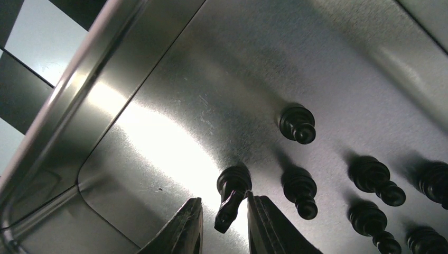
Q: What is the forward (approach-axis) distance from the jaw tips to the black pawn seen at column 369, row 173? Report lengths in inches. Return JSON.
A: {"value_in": 0.5}
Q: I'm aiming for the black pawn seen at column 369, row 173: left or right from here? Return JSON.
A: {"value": "right"}
